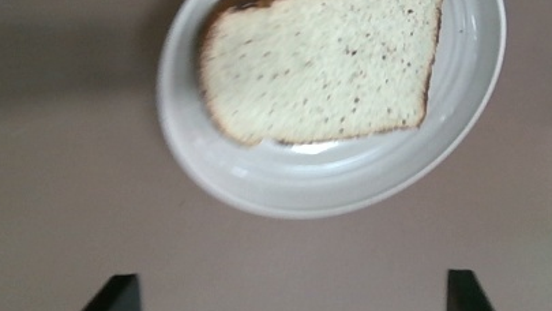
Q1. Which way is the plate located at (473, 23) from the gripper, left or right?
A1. right

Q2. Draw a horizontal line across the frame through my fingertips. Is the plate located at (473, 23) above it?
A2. yes

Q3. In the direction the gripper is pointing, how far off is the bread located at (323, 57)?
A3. roughly 137 mm

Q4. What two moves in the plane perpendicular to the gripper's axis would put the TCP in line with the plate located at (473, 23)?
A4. 95 mm right, 85 mm up

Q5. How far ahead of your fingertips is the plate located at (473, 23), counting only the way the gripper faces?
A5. roughly 161 mm

